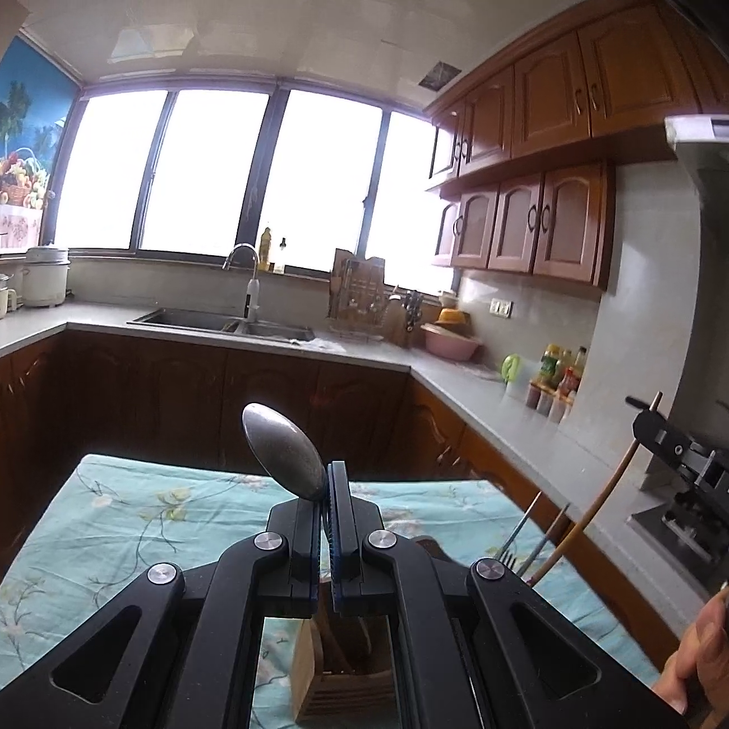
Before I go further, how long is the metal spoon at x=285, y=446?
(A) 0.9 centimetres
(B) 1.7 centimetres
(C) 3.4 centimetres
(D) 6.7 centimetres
(C) 3.4 centimetres
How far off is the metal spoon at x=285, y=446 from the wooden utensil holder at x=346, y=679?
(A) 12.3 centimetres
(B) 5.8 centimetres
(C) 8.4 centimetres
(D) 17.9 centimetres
(D) 17.9 centimetres
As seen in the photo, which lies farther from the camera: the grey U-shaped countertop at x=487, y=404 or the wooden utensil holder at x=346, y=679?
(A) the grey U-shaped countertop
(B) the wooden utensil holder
(A) the grey U-shaped countertop
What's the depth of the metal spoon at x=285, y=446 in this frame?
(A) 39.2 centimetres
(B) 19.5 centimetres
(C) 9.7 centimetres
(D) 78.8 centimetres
(C) 9.7 centimetres
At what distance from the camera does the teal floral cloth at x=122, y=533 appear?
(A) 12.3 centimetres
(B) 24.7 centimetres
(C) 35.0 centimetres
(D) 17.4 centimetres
(C) 35.0 centimetres
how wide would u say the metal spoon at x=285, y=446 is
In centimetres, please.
1.7 centimetres.
